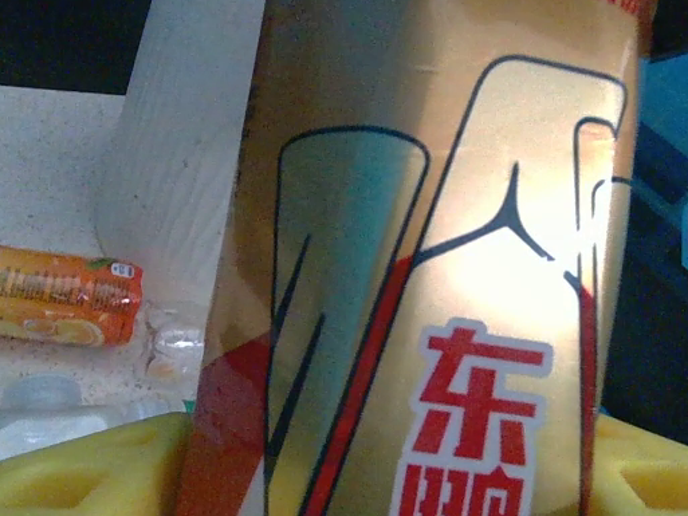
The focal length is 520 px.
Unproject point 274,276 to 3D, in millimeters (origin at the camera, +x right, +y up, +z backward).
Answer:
(-8, -2, -62)

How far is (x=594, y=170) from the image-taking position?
59mm

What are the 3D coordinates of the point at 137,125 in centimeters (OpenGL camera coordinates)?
(-14.7, 9.5, -36.9)

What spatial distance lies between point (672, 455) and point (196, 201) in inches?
13.10

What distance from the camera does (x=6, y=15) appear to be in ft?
1.552

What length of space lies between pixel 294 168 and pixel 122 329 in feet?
1.049

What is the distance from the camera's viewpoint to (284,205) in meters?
0.062

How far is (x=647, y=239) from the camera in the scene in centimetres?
64.6

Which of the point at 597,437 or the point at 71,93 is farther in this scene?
the point at 71,93

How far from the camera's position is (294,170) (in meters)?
0.062

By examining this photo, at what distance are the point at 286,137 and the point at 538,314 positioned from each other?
0.117 feet

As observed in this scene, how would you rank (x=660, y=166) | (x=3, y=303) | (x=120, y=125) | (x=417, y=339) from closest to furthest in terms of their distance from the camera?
1. (x=417, y=339)
2. (x=3, y=303)
3. (x=120, y=125)
4. (x=660, y=166)

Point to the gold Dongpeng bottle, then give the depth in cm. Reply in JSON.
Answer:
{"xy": [443, 286], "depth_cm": 5.7}

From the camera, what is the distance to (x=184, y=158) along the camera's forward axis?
347 millimetres

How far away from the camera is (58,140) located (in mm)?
505

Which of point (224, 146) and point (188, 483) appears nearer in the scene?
point (188, 483)

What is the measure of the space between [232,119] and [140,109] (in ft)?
0.286

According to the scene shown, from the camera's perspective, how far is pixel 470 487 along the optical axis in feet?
0.183
